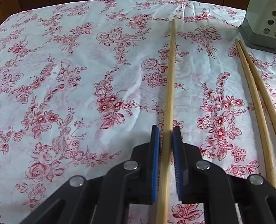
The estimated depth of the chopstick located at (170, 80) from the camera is 16cm.
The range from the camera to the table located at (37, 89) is 16cm.
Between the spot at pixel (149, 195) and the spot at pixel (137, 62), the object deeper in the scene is the spot at pixel (137, 62).
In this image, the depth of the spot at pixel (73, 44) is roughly 20cm.
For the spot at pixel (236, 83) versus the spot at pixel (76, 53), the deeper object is the spot at pixel (76, 53).
